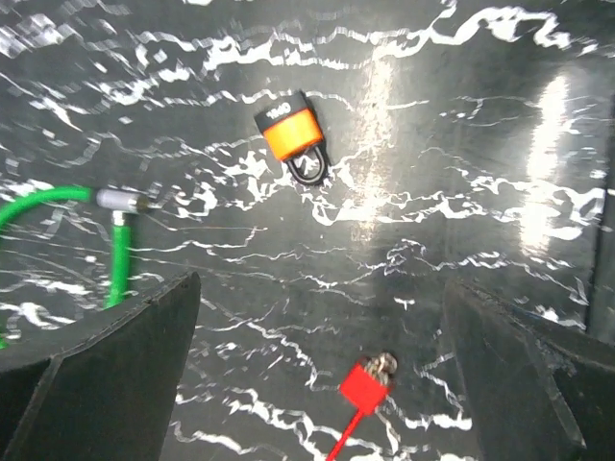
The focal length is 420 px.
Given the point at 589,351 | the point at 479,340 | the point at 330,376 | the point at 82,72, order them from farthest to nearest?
the point at 82,72 > the point at 330,376 > the point at 479,340 > the point at 589,351

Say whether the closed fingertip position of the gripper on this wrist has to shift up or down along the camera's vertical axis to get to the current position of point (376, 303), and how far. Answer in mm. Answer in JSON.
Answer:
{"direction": "down", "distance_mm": 42}

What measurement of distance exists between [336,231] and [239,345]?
0.138 meters

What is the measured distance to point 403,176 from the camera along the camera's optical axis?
330 millimetres

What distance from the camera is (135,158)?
1.332ft

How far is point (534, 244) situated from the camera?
11.93 inches

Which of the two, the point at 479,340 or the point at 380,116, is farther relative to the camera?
the point at 380,116

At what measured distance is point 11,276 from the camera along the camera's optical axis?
1.512 feet

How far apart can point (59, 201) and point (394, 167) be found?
34.2 cm

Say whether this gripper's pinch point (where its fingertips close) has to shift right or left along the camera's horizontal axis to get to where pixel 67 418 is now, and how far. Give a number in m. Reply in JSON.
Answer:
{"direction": "left", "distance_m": 0.048}

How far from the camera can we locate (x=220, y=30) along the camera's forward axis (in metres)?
0.373

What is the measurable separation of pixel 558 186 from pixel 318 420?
273 mm

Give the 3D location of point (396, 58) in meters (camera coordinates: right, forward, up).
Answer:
(0.071, 0.328, 0.137)

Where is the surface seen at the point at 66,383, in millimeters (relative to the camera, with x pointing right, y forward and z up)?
(-44, 77, -28)

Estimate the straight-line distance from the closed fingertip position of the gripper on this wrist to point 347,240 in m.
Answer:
0.200

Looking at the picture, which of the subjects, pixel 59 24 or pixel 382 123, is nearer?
pixel 382 123

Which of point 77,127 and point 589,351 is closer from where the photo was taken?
point 589,351

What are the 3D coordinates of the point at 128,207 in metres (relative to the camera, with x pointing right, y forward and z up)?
(-0.164, 0.388, 0.021)

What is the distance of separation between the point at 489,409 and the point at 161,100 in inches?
15.00

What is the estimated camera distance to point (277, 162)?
0.362 meters

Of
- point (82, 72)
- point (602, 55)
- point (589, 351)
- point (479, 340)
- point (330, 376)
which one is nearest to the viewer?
point (589, 351)

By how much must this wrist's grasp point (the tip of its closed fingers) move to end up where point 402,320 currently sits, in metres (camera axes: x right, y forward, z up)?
(0.073, 0.186, -0.054)

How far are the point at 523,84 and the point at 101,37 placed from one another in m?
0.386

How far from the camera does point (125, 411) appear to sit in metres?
0.099

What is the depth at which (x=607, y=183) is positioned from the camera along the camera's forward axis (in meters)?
0.289

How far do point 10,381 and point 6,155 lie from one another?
0.491m

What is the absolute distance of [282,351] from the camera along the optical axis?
369mm
